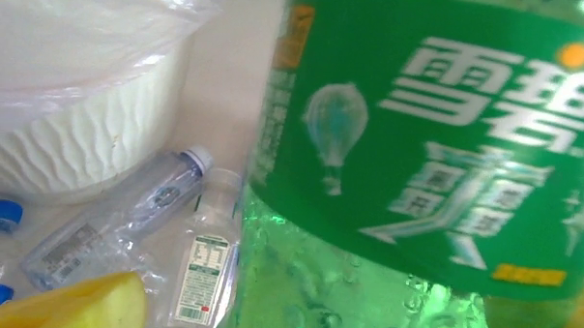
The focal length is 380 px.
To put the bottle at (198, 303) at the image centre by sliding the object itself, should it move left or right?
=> right
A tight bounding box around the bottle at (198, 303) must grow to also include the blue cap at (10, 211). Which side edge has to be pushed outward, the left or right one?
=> left
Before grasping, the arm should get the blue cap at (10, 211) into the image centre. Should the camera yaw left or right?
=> left
